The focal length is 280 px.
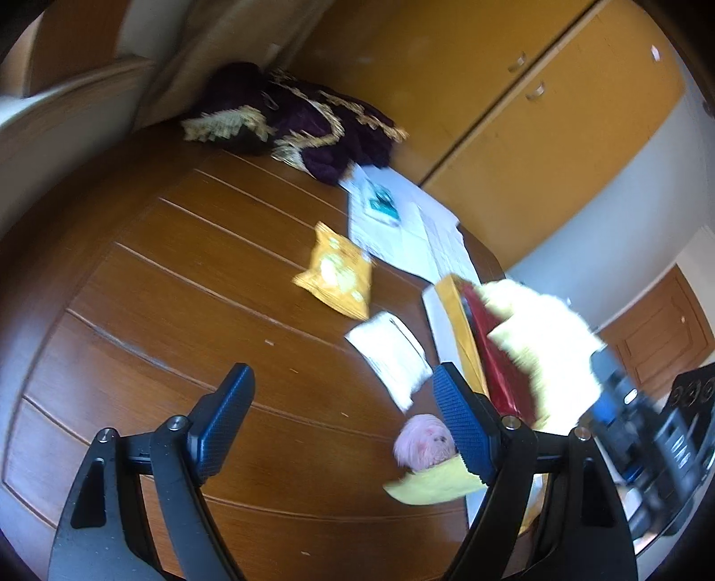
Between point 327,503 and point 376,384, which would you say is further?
point 376,384

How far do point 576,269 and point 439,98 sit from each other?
175.5 cm

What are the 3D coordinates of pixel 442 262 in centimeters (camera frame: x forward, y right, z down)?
(42.5, 16.0, -5.0)

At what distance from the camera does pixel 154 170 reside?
8.00 inches

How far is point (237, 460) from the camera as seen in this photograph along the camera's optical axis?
0.125 metres

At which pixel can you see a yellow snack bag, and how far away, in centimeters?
(338, 272), 22.2 centimeters

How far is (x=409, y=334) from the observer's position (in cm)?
25.7

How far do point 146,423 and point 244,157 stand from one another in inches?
11.76

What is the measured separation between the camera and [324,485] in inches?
5.60

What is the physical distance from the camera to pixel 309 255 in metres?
0.256

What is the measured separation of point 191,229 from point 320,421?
17.7 cm

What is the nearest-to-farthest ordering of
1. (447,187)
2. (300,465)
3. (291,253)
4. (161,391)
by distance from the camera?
1. (161,391)
2. (300,465)
3. (291,253)
4. (447,187)

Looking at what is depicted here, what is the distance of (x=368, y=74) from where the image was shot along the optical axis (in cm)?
42.6

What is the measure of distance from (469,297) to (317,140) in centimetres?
27.4

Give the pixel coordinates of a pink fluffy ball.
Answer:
(422,439)

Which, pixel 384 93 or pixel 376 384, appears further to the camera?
pixel 384 93

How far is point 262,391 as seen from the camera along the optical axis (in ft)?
0.524

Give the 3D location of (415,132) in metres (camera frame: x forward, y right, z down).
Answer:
(0.515, 0.156, -0.349)

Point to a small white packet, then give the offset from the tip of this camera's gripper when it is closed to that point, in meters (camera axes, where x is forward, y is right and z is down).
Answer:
(391, 352), offset (0.100, 0.041, 0.017)

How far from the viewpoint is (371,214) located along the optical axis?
368 mm
